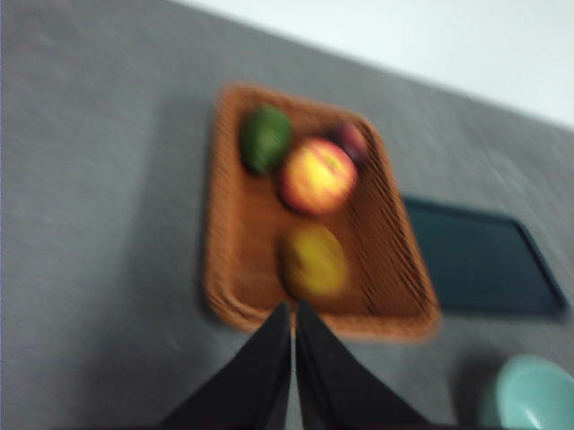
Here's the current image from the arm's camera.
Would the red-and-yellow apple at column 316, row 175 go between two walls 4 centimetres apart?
no
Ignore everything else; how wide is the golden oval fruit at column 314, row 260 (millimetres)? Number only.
57
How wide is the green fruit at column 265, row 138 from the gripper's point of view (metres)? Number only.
0.05
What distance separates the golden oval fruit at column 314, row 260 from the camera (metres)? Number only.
0.34
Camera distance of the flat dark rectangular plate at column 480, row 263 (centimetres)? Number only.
50
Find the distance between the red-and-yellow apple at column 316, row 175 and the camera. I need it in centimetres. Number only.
38
